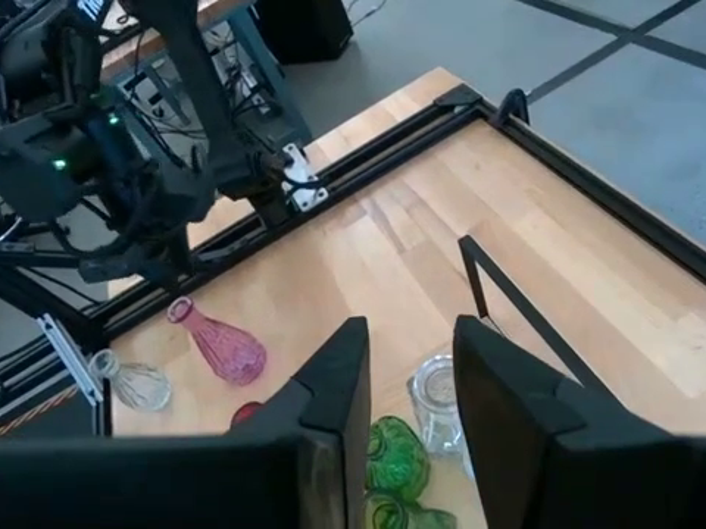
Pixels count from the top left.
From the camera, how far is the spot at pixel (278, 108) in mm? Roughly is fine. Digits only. 2238
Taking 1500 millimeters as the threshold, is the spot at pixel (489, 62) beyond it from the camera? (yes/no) yes
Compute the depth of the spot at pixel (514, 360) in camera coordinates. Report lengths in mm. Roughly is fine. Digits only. 81
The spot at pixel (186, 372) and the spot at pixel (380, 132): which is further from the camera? spot at pixel (380, 132)
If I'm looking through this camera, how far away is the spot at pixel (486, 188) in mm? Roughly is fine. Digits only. 681
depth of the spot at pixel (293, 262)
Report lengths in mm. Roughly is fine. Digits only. 735
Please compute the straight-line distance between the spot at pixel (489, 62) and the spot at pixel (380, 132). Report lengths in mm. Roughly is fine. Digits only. 1768
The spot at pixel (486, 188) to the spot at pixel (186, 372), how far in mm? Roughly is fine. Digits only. 502
